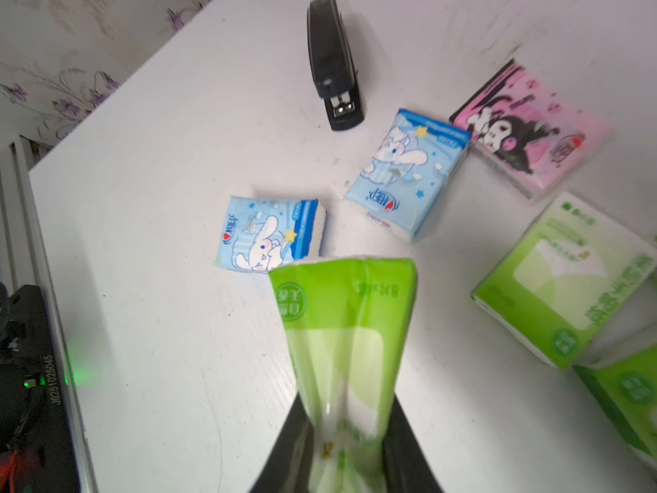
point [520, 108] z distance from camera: 0.162 m
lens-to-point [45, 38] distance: 0.324 m
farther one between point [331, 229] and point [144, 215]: point [144, 215]
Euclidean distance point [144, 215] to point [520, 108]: 0.319 m
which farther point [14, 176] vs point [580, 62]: point [14, 176]
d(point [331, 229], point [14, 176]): 0.421 m
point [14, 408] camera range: 0.232 m
